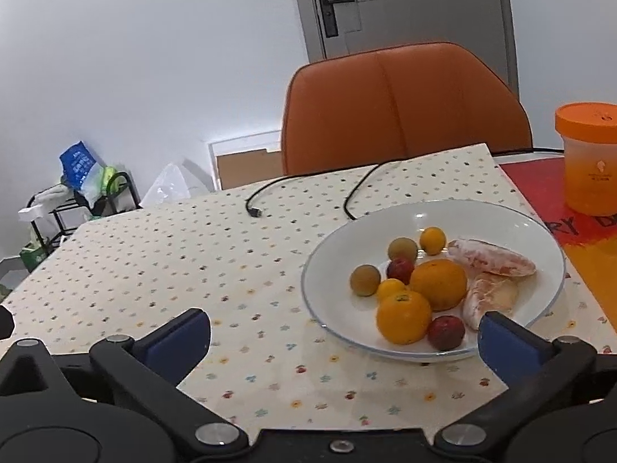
To centre the orange-lidded tub at column 600, row 134 in the photo, should the orange-lidded tub at column 600, row 134 be slid left or right, as seen from the camera? Format: JSON
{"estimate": "left"}
Would the NumPy slice img[:, :img.shape[1] // 2] include the part of the orange-lidded tub at column 600, row 134? Format: JSON
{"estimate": "no"}
To slide the orange at column 403, row 317 to the nearest side edge of the photo, which way should it move, right or left? Format: JSON
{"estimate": "right"}
